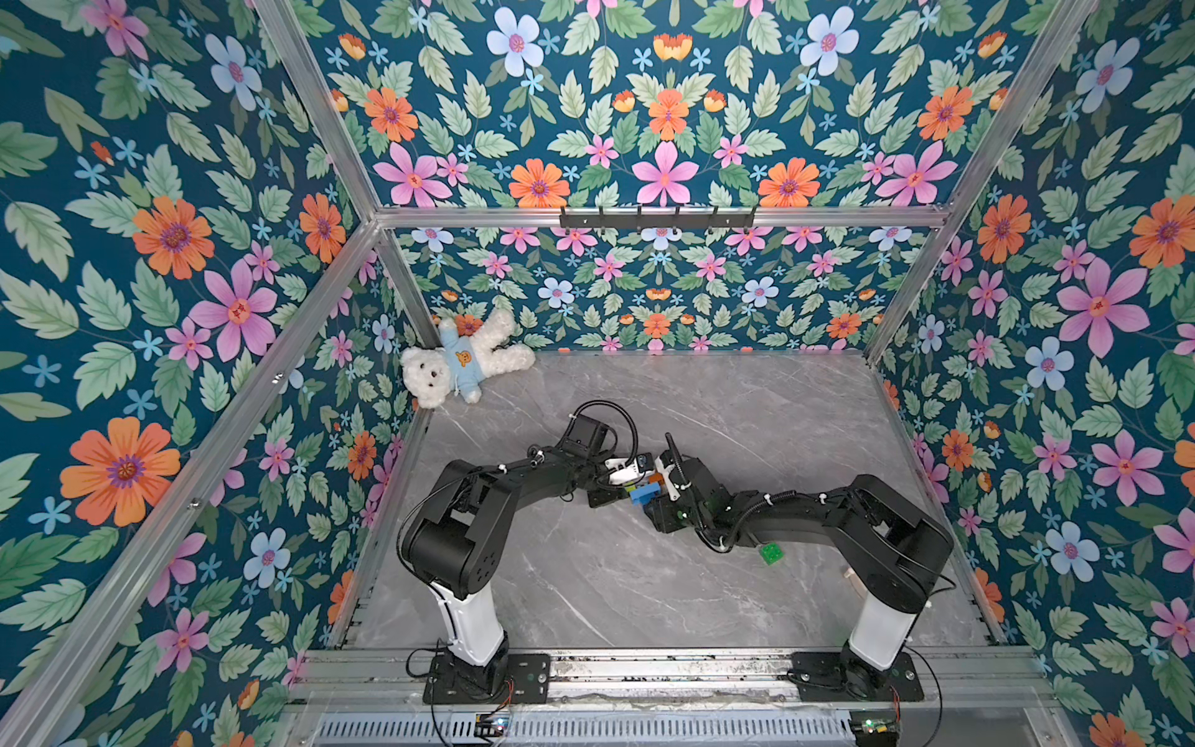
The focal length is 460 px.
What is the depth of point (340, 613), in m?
0.866
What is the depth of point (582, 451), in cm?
78.0
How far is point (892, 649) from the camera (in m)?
0.593
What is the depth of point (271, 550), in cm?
71.7
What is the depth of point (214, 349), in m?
0.619
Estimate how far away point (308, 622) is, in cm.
79.3
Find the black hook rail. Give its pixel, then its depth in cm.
(716, 220), 93.0 cm
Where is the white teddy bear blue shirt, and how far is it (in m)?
(458, 366), 1.096 m
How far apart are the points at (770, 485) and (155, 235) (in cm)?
105.6
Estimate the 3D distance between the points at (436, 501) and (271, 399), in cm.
35.5
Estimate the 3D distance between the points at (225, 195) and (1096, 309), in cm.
126.1
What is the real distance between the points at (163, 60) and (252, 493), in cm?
56.8
